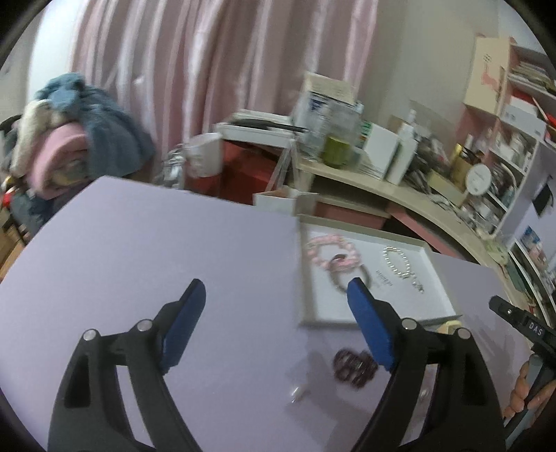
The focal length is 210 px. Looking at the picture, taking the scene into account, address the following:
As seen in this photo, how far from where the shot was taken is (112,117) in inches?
24.45

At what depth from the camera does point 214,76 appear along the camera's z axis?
2.310ft

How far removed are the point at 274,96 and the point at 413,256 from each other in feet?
2.612

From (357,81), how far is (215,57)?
0.604 m

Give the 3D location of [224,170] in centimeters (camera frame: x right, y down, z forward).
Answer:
(-16.3, -17.7, 63.4)

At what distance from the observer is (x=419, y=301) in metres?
0.284

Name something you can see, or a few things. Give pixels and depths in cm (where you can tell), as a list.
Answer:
- dark beaded bracelet [354,369]
- tray [308,278]: 28.5 cm

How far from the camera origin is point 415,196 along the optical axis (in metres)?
0.720

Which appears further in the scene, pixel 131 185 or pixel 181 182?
pixel 181 182

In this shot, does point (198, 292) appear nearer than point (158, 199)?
Yes

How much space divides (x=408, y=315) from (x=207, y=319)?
28.0 centimetres

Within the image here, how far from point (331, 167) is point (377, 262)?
42.1 centimetres

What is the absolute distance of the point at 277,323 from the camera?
8.86 inches

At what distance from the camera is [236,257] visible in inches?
11.38

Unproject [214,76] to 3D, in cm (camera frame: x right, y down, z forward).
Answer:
(-26.0, -63.0, 70.4)

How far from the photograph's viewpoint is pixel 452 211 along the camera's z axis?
73.4 cm

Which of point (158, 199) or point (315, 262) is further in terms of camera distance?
point (158, 199)

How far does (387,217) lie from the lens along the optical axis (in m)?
0.742
